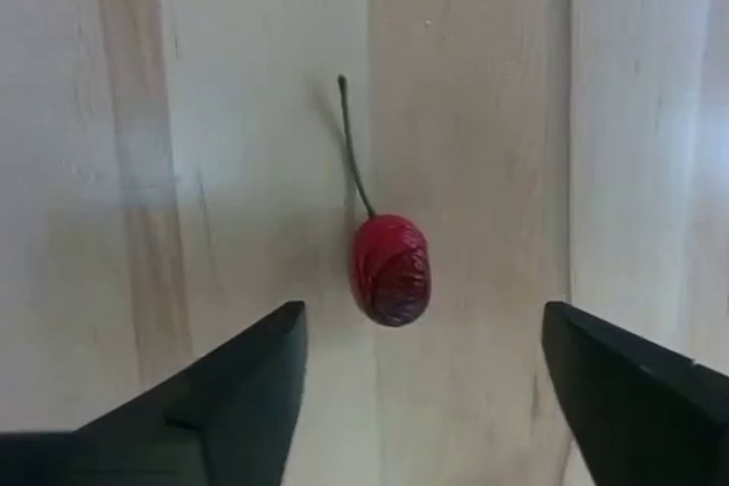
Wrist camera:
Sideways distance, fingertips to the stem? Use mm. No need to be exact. left by 21
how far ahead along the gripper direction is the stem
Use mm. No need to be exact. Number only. 20
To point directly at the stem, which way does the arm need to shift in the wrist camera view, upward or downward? up
